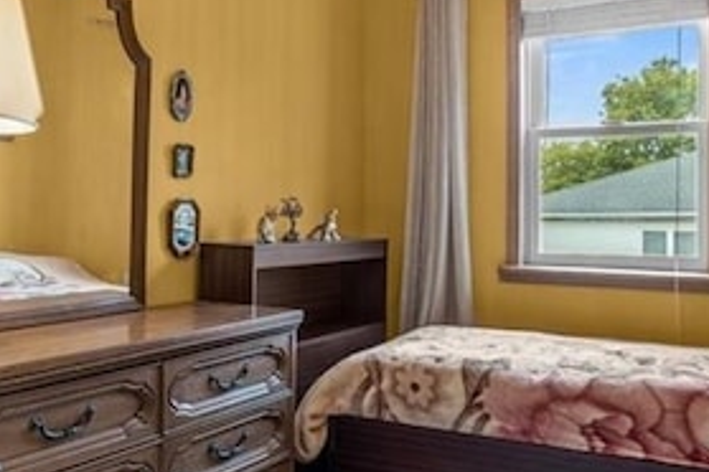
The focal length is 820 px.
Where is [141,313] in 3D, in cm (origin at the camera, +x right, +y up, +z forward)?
(-75, -27, 279)

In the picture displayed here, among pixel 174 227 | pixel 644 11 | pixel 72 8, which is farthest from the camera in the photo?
pixel 644 11

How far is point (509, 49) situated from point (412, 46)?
1.65 ft

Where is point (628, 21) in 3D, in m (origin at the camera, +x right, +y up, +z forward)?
(1.26, 1.00, 3.94)

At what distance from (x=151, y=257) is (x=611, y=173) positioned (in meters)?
2.26

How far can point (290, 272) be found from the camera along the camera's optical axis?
3877 mm

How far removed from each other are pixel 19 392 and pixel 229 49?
201 cm

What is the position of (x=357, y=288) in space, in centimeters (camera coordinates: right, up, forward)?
(0, -26, 419)

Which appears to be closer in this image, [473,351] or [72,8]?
[72,8]

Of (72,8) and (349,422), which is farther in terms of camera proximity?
(349,422)

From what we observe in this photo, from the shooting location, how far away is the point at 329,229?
12.9 feet

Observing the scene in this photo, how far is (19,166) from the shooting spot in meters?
2.39

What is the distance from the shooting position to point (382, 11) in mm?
4490

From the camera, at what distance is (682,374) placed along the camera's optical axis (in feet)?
9.63

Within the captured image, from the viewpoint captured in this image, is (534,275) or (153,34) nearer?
(153,34)

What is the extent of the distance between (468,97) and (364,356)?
166 centimetres

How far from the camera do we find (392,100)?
14.7ft

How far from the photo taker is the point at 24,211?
241 cm

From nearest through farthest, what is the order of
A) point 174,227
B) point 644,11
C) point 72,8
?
1. point 72,8
2. point 174,227
3. point 644,11

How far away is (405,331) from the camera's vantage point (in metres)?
4.24

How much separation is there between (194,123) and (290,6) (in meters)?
0.97

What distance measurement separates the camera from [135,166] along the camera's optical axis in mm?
2934

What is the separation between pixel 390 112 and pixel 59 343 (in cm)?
273
